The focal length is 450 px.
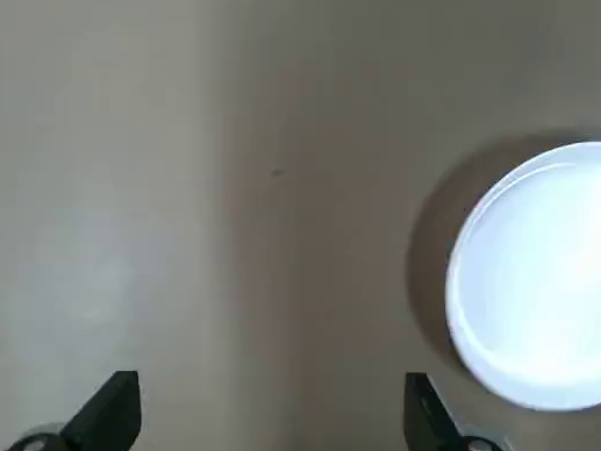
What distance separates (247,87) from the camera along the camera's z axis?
27.8 cm

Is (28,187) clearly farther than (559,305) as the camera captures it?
No

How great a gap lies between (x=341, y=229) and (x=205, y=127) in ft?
0.356

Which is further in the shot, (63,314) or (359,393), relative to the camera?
(359,393)

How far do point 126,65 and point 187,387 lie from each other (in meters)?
0.213

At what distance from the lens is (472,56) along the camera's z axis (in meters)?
0.286

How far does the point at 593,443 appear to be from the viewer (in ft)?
1.125

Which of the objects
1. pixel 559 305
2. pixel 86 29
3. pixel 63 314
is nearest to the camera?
pixel 86 29

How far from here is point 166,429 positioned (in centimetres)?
31.2

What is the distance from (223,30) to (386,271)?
0.185m

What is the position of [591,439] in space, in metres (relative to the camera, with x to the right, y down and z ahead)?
(0.224, 0.165, 0.342)

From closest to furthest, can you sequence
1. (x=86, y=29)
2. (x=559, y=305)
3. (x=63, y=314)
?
(x=86, y=29) < (x=63, y=314) < (x=559, y=305)

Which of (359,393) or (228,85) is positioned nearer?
(228,85)

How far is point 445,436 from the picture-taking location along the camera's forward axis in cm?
10.3

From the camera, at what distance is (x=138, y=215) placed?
286 mm

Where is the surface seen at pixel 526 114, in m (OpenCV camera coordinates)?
(0.148, -0.073, 0.296)

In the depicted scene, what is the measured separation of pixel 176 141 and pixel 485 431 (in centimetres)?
30.4

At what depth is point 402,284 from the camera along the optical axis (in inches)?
12.15

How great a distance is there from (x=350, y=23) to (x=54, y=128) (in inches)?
7.55

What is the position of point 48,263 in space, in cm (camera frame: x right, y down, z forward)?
(-16.2, 2.4, 28.6)

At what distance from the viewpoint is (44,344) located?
0.295 m

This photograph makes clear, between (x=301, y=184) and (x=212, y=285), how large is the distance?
0.291ft

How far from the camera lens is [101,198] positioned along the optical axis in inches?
11.11
